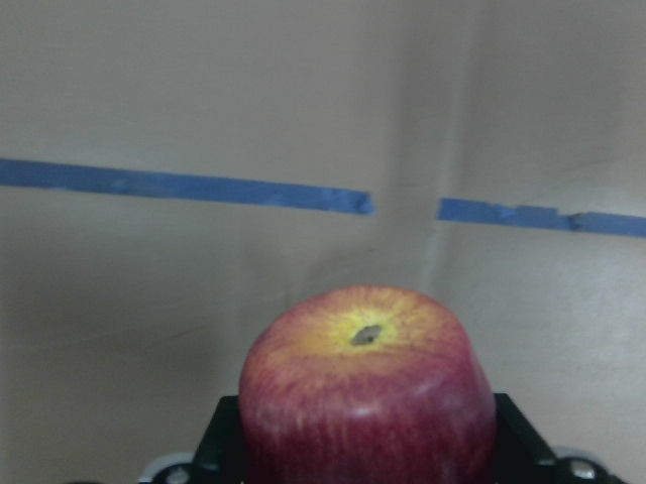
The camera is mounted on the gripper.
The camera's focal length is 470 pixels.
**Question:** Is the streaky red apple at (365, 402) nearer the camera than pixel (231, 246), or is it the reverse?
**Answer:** the streaky red apple at (365, 402)

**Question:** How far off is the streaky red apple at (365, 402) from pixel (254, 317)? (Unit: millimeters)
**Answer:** They're about 96 millimeters apart.

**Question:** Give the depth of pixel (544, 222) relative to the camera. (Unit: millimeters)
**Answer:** Around 215 millimeters.

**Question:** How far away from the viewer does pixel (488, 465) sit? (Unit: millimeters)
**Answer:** I'd say 132 millimeters.

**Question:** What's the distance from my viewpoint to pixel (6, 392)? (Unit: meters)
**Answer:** It's about 0.189 meters away.

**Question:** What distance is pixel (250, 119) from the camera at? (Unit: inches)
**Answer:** Maybe 7.3 inches.

